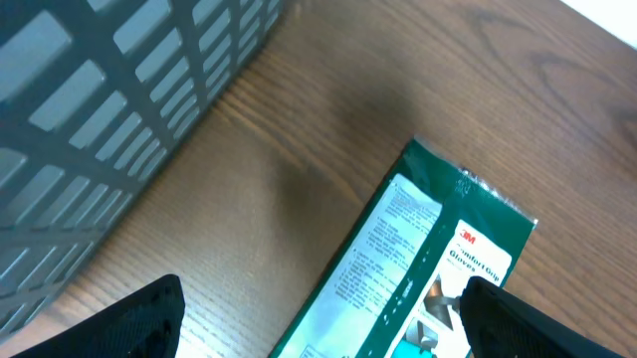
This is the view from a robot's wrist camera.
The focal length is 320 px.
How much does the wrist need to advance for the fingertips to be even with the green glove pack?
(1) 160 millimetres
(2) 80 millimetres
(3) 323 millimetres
1
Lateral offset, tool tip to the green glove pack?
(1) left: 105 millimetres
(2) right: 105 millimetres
2
